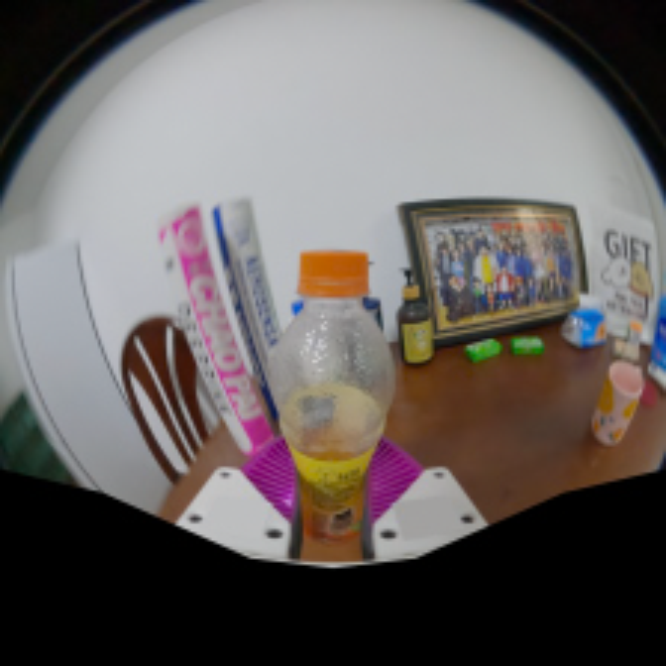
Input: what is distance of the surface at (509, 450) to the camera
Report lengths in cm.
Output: around 27 centimeters
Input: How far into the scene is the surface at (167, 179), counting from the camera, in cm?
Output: around 57 centimeters
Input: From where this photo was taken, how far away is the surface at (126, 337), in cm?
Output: around 63 centimeters
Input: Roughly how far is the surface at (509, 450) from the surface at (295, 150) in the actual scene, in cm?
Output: around 77 centimeters
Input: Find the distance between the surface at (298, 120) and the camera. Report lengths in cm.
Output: around 51 centimeters
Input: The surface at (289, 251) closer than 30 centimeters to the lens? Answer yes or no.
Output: no
